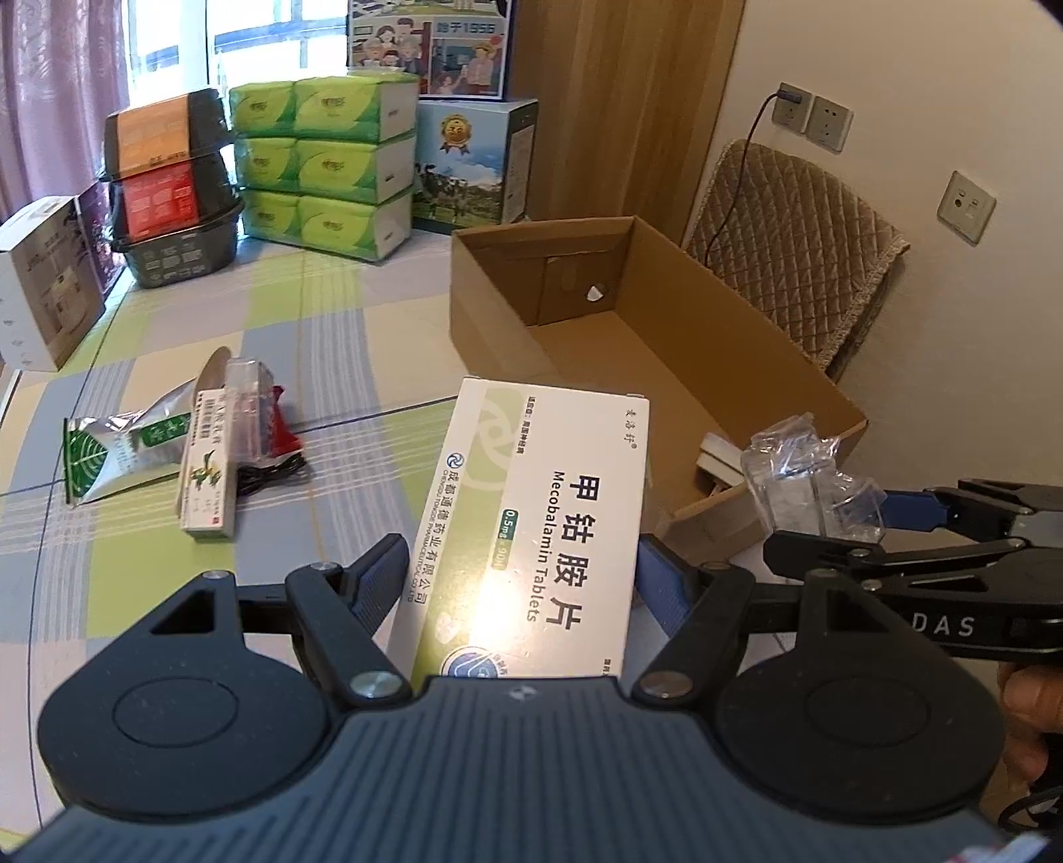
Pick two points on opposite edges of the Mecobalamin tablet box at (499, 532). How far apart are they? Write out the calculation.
Actual size: about 6.7 cm
Endpoints: (420, 523), (636, 549)
Apparent size = sqrt((636 - 420)^2 + (549 - 523)^2) = 218 px
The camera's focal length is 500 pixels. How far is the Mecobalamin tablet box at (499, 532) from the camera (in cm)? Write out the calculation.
Distance from the camera = focal length * actual size / apparent size = 500 * 6.7 / 218 = 15.4 cm
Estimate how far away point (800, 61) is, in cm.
61.3
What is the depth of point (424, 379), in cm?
47.6
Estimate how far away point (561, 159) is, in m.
0.80
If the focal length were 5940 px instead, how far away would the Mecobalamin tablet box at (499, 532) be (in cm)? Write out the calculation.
Distance from the camera = focal length * actual size / apparent size = 5940 * 6.7 / 218 = 182.6 cm
